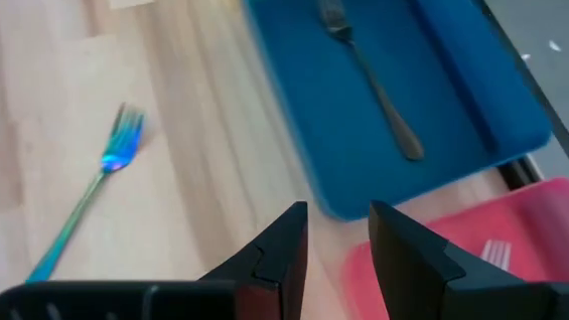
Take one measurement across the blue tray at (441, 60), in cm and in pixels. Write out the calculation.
Real size ≈ 18.4 cm
Opposite edges: (281, 103), (488, 23)
Apparent size = sqrt((488 - 281)^2 + (103 - 23)^2) = 222 px
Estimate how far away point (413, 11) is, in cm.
34.1
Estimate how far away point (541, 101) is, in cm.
136.7
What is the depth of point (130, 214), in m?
0.252
